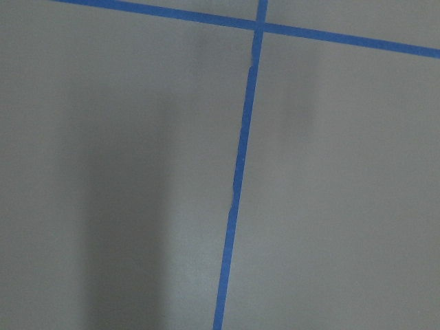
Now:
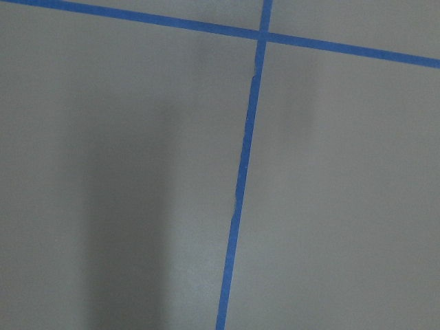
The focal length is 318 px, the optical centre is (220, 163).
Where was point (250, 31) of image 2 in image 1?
[246, 21]
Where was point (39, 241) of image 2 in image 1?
[35, 236]
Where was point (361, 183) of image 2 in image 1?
[360, 175]
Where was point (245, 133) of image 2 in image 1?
[242, 126]
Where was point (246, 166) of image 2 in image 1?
[243, 159]
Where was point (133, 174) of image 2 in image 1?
[129, 167]
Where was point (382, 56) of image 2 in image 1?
[381, 46]
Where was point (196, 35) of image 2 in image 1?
[192, 26]
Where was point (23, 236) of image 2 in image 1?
[19, 231]
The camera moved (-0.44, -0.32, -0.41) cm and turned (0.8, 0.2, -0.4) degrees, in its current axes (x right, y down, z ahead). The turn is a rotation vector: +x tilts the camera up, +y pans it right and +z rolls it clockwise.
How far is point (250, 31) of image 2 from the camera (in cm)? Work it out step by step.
Same point in image 1: (246, 21)
Lens distortion: small
With the camera's turn undone = (246, 21) rotated by (-0.8, -0.2, 0.4) degrees = (246, 27)
Disparity in x = 246 − 250 = -4 px, too small to triangulate
Depth ≈ 35.0 cm
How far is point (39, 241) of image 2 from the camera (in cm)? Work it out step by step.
Same point in image 1: (35, 236)
Lens distortion: small
With the camera's turn undone = (35, 236) rotated by (-0.8, -0.2, 0.4) degrees = (32, 240)
Disparity in x = 32 − 39 = -7 px, too small to triangulate
Depth ≈ 35.0 cm
